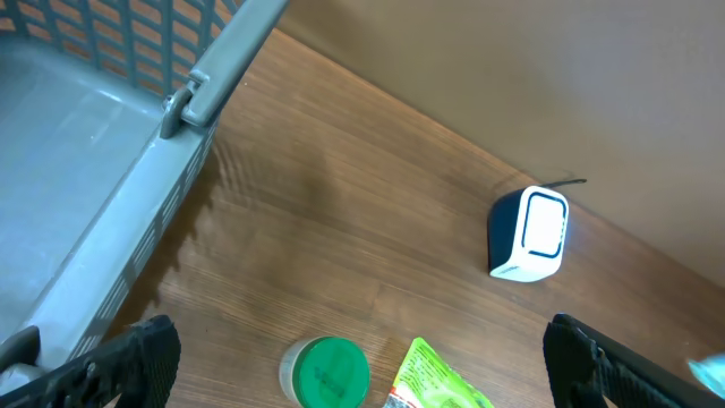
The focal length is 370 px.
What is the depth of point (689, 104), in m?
0.43
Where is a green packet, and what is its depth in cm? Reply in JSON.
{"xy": [428, 385], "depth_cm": 41.4}
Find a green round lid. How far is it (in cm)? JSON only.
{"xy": [331, 374], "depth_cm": 31.9}
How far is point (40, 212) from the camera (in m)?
0.33
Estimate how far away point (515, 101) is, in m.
0.51
